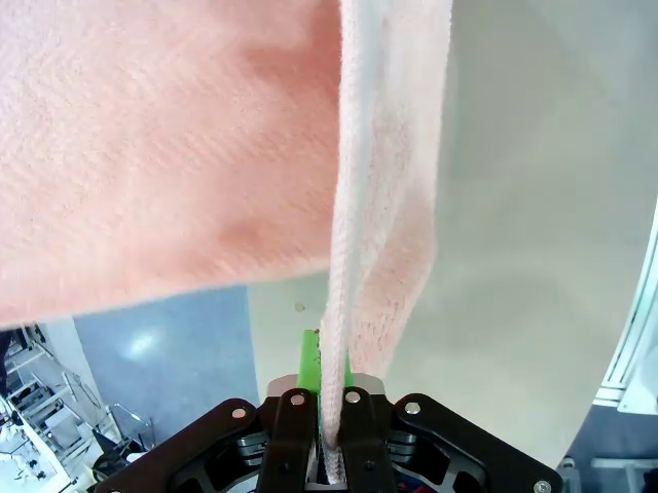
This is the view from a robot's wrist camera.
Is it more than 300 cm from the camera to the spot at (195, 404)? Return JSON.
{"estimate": false}

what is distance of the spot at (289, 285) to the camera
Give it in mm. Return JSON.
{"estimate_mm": 588}

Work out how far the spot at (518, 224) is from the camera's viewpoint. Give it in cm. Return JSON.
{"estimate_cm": 42.5}

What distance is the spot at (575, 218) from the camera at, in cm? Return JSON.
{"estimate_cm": 39.1}

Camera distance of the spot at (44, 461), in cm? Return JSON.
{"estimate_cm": 280.4}

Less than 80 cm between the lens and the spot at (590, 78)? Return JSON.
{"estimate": true}

